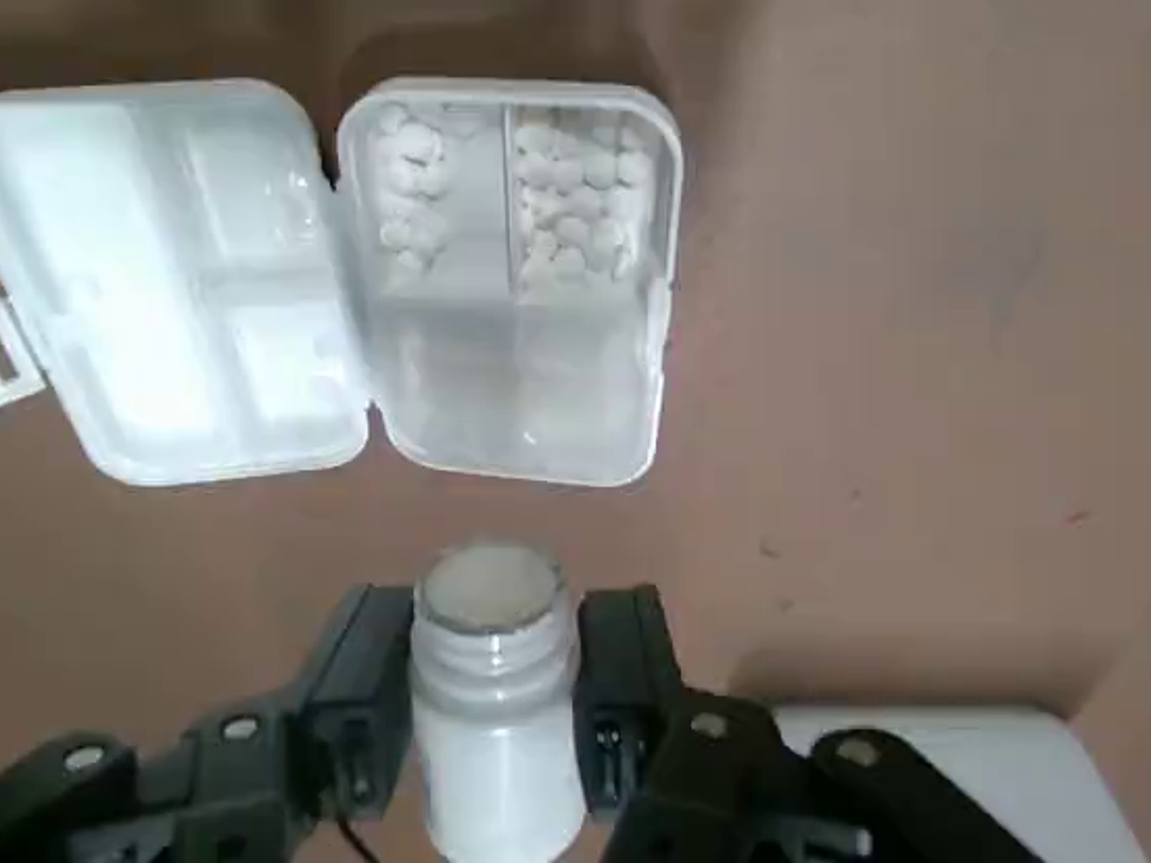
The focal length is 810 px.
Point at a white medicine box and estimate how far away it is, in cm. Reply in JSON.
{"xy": [216, 308], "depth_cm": 20.2}
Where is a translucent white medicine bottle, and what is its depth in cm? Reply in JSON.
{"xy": [494, 623], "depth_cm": 11.6}
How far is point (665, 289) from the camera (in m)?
0.184
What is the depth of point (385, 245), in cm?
19.1
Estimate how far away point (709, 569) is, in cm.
28.9
